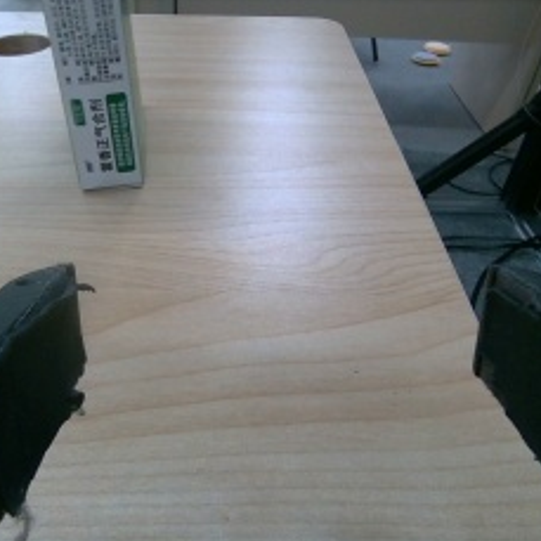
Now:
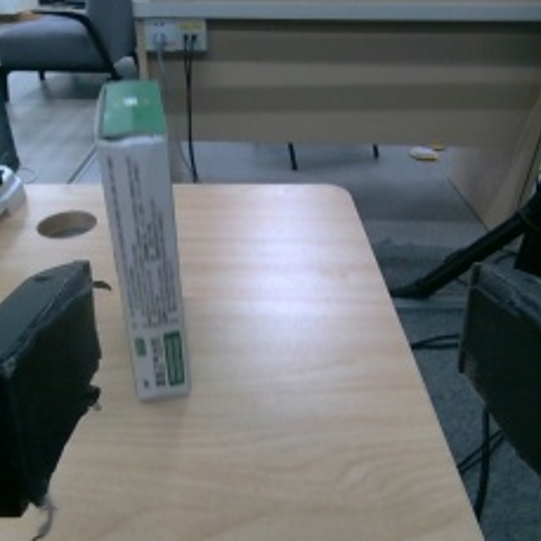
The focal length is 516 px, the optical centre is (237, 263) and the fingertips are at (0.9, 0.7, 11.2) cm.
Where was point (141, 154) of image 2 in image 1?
out of view
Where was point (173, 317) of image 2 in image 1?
[116, 72]
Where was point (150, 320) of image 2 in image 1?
[87, 73]
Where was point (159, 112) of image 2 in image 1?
out of view
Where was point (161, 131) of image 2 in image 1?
out of view
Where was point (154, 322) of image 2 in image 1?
[94, 76]
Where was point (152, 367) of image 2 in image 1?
[94, 143]
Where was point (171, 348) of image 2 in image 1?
[116, 117]
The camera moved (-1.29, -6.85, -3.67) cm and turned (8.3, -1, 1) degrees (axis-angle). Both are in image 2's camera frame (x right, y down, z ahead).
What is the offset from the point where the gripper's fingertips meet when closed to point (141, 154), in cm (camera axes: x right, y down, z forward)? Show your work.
Same point in image 1: out of view, so can't triangulate
Estimated depth ≈ 19.6 cm
Right of the camera = (x − centre x) × depth / focal length = (141 − 237) × 19.6 / 516 = -3.6 cm
Down from the camera = (y − centre y) × depth / focal length = (154 − 263) × 19.6 / 516 = -4.1 cm
Offset = (right, down, depth) − fingertips = (-3.6, -4.1, 19.6) − (0.9, 0.7, 11.2) = (-4.5, -4.8, 8.4) cm
Between the fingers? no
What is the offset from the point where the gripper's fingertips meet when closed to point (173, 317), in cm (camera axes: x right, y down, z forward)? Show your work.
Same point in image 1: (116, 72)
Lens distortion: small
Corrected for the turn = (116, 72) rotated by (-8.3, 1, -1) degrees = (128, 156)
Disparity in y = 156 − 317 = -161 px
Pixels from centre = 156 − 263 = -107 px
Depth = (focal length × move down − pixels from centre × move ahead) / disparity = (516 × (-6.85) − (-107) × (-3.67)) / (-161) = (-3534.6 − 392.69) / (-161) = -3927.29 / (-161) = 24.4 cm
Right of the camera = (x − centre x) × depth / focal length = (173 − 237) × 24.4 / 516 = -3.0 cm
Down from the camera = (y − centre y) × depth / focal length = (317 − 263) × 24.4 / 516 = 2.6 cm
Offset = (right, down, depth) − fingertips = (-3.0, 2.6, 24.4) − (0.9, 0.7, 11.2) = (-3.9, 1.9, 13.2) cm
Between the fingers? no
